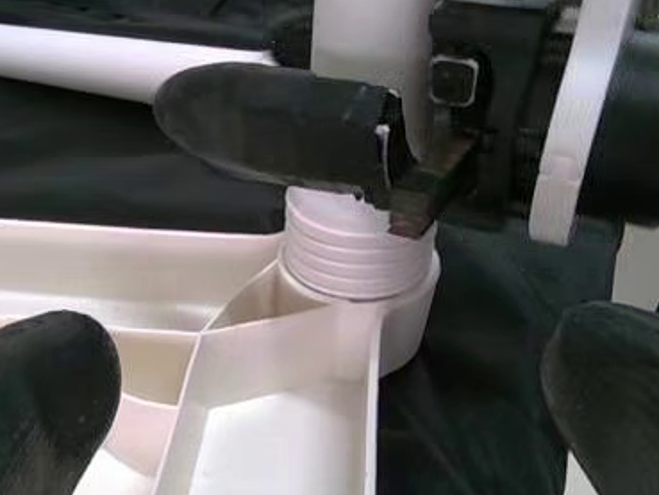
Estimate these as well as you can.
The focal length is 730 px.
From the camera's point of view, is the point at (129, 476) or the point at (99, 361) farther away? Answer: point at (129, 476)
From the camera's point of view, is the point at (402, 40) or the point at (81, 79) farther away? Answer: point at (81, 79)
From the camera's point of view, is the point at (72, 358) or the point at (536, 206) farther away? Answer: point at (536, 206)
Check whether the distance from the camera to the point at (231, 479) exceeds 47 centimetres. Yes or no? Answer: No.
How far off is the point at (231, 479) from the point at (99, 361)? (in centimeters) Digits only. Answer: 11.5
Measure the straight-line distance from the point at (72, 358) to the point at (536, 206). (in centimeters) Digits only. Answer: 12.8
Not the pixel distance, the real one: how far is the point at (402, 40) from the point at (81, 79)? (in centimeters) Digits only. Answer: 26.3
